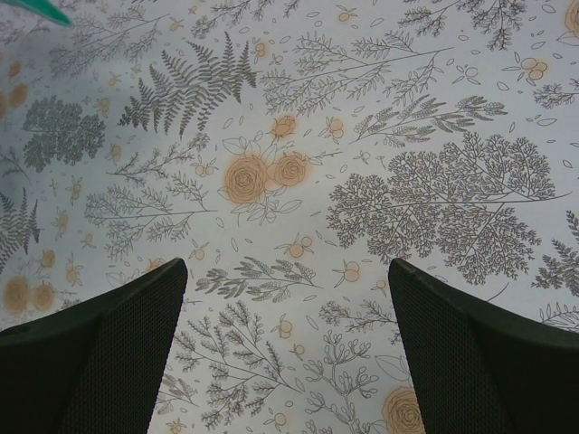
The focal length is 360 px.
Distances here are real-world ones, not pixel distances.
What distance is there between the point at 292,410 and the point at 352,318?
0.084m

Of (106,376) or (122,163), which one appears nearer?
(106,376)

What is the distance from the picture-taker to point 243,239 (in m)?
0.300

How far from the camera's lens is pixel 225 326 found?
294 millimetres

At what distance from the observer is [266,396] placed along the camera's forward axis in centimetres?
27.5

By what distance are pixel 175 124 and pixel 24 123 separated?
215mm

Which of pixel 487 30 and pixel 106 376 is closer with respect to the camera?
pixel 106 376

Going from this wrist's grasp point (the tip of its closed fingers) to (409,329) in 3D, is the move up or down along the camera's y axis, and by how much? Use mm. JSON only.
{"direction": "down", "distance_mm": 19}

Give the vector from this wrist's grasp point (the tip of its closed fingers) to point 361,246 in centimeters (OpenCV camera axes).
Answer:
(5.5, 0.0, 11.9)

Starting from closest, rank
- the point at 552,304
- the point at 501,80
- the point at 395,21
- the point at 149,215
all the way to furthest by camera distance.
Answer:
the point at 552,304
the point at 501,80
the point at 395,21
the point at 149,215

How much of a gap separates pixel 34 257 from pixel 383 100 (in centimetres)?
38.4

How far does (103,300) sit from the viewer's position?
9.8 centimetres

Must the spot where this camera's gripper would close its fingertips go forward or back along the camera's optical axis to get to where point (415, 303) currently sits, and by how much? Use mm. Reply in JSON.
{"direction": "back", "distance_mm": 32}

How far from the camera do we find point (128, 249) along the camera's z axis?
33.8 cm

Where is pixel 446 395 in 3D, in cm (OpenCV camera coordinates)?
(4.2, 4.7, 9.4)

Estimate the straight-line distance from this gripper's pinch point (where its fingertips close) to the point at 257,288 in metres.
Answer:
0.148

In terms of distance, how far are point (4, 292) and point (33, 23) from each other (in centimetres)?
32.5

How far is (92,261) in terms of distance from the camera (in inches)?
13.77

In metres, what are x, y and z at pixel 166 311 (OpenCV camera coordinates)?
(-0.043, 0.032, 0.125)

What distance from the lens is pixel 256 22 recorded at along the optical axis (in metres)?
0.327

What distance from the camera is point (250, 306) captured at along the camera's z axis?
0.290m

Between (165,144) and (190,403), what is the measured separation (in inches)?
9.23

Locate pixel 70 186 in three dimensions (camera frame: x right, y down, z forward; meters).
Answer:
(-0.234, -0.037, 0.375)

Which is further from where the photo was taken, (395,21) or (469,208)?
(395,21)

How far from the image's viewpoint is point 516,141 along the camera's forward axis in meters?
0.244

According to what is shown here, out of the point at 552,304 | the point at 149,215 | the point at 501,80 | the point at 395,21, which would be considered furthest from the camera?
the point at 149,215

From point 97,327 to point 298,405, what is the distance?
224 mm
